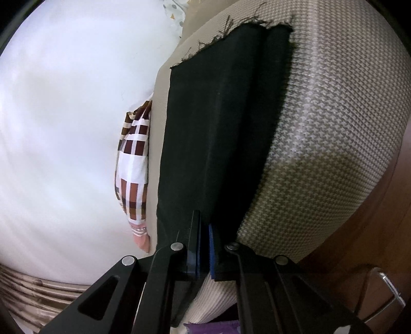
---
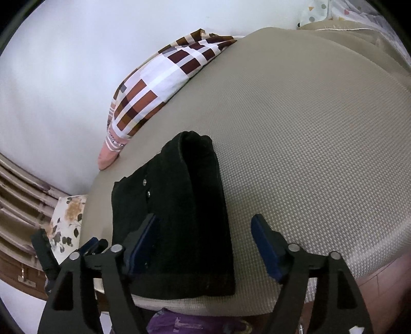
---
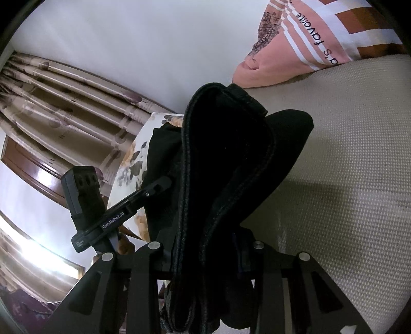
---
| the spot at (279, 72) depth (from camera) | 214 mm |
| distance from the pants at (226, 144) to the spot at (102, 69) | 1185 mm |
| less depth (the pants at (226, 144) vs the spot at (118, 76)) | The pants at (226, 144) |
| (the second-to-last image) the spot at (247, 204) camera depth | 153 mm |
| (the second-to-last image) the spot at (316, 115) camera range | 132 mm |
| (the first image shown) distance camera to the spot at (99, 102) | 502 mm |
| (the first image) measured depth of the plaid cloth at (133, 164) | 505 mm |
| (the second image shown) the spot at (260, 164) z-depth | 160 mm |
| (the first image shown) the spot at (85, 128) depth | 526 mm |
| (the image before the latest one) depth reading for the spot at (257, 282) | 111 mm |
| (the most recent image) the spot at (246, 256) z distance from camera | 76 mm |
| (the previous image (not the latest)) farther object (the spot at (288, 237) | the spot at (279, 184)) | The spot at (279, 184) |
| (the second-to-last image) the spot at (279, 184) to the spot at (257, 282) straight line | 94 mm |
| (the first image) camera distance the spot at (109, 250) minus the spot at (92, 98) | 402 mm |
